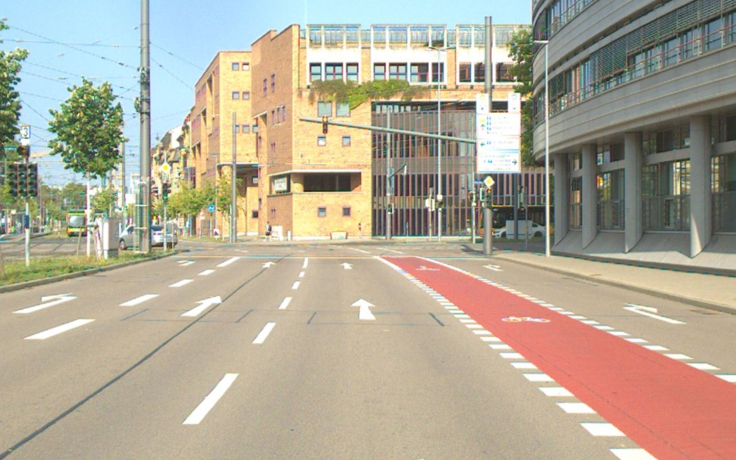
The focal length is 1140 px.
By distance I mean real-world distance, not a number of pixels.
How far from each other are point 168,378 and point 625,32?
2892 cm

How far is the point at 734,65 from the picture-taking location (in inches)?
1137

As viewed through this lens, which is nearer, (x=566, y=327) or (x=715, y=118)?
(x=566, y=327)

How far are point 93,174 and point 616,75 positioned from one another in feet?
58.7

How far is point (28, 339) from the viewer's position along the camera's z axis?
1456 cm

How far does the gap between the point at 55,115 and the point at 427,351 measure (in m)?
26.2

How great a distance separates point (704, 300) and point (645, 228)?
16.4 meters

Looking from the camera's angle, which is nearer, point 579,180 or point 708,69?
point 708,69

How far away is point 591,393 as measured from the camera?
407 inches

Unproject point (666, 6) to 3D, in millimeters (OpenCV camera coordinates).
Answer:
(8846, -6312, 33446)

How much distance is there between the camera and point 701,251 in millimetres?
32602

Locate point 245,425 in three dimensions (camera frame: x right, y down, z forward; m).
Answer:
(-0.91, 1.39, 8.53)

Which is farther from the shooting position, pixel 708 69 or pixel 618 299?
pixel 708 69

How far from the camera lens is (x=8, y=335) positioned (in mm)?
14978

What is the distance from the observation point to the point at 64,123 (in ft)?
122

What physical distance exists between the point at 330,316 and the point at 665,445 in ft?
37.2

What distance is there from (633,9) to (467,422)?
29.9 meters

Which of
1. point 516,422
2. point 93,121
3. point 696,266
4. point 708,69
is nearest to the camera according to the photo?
point 516,422

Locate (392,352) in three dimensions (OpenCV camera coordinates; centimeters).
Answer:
(29, 139, 1358)

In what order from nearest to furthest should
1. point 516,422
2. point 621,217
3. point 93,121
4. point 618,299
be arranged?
point 516,422, point 618,299, point 93,121, point 621,217

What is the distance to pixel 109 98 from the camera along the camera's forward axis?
1470 inches

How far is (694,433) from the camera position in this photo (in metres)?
8.33

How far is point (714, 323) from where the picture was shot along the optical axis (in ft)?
60.5
